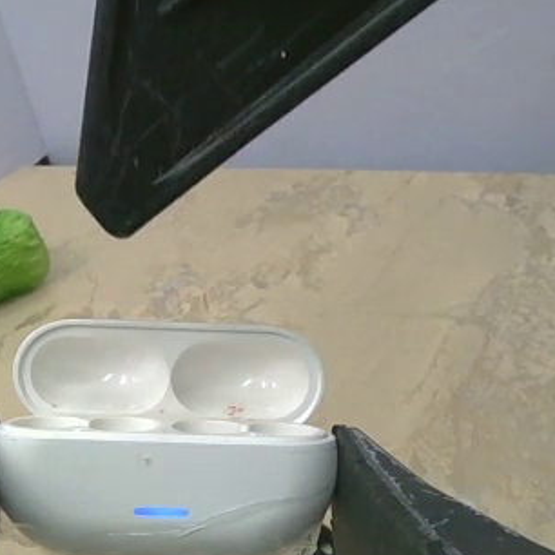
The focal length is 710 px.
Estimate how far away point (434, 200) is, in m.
0.612
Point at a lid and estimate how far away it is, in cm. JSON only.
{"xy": [165, 370], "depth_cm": 15.3}
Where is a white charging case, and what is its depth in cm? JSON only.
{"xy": [165, 448], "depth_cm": 12.8}
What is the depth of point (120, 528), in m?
0.129
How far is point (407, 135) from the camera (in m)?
0.697
